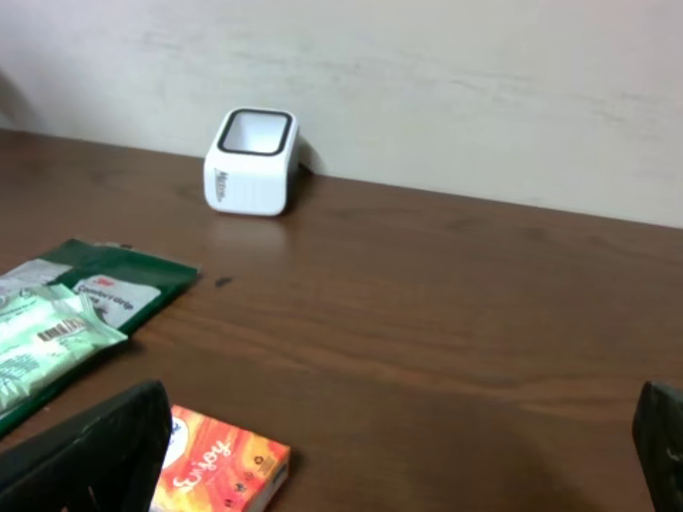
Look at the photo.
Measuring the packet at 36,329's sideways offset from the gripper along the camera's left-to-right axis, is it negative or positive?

Negative

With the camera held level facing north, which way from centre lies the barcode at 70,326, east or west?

West

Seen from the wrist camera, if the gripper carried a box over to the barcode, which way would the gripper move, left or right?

Left

